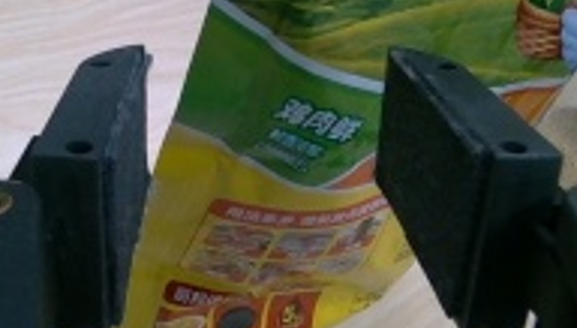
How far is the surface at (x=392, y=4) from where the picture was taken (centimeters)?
About 13 centimetres.

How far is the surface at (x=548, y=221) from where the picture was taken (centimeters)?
About 8 centimetres.

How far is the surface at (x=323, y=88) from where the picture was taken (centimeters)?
About 12 centimetres.

